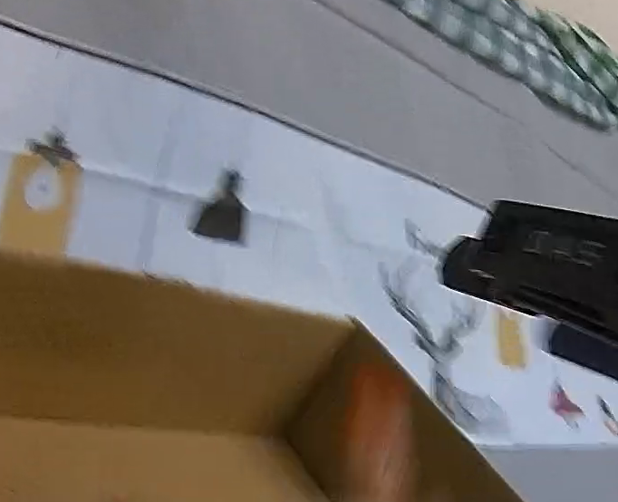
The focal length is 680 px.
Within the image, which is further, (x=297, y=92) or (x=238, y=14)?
(x=297, y=92)

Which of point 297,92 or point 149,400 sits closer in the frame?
point 149,400

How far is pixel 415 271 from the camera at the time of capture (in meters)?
0.75

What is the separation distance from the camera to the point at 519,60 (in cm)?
83.1

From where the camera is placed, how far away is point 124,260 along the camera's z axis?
543mm

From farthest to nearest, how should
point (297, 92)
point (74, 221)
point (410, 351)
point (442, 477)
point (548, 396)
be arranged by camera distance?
point (548, 396), point (410, 351), point (297, 92), point (74, 221), point (442, 477)

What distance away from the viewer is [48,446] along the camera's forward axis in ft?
1.11

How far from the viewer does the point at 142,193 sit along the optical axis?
547mm

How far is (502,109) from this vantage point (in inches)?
32.98

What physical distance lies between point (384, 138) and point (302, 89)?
0.406 ft

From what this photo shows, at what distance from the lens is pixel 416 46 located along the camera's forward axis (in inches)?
28.27

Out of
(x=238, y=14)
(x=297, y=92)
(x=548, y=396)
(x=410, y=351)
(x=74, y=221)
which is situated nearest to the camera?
(x=74, y=221)

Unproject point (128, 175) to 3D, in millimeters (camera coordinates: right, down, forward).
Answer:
(-147, -65, 537)

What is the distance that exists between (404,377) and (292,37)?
35.6cm

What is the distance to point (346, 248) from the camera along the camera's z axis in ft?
2.26

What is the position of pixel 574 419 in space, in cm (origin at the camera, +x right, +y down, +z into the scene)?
(37.1, 22.8, 87.1)

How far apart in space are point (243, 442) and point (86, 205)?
0.23 meters

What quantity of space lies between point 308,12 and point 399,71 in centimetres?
13.7

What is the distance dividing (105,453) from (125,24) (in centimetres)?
33.5

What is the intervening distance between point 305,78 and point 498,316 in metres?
0.41

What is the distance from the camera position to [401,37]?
2.298 feet

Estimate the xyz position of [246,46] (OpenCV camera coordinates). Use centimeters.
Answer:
(-5.8, -18.4, 58.6)

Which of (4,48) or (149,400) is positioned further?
(4,48)
